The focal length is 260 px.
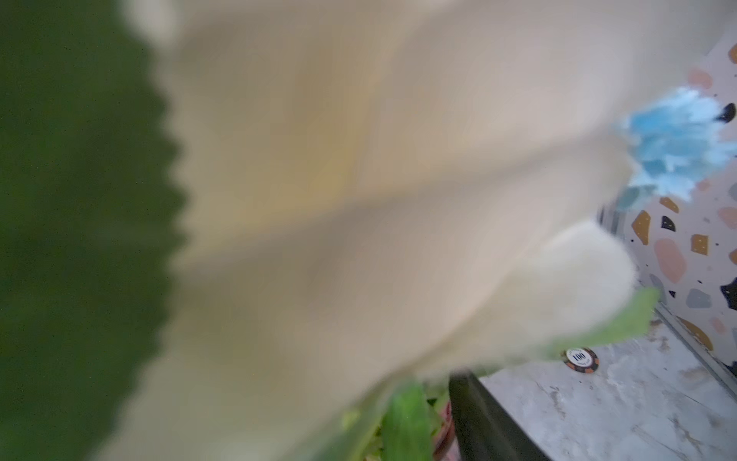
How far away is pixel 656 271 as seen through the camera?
1.351ft

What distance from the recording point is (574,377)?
330mm

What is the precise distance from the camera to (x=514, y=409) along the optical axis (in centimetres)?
32.2

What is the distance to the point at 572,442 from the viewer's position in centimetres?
28.3

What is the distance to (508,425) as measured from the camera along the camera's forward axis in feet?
0.214

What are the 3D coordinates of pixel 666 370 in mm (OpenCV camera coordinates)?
(364, 158, 308)

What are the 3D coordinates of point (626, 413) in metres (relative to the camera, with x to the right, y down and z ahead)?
(0.295, 0.193, 0.289)

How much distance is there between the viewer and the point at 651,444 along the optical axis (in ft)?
0.868

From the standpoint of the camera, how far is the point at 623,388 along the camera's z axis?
30.6 cm

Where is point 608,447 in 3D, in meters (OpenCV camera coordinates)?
(0.259, 0.215, 0.272)

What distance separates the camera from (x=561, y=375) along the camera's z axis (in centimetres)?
33.5

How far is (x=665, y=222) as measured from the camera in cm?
38.6

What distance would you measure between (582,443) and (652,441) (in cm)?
6.4

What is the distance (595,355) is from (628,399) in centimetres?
5.3

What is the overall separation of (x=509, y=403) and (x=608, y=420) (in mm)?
96
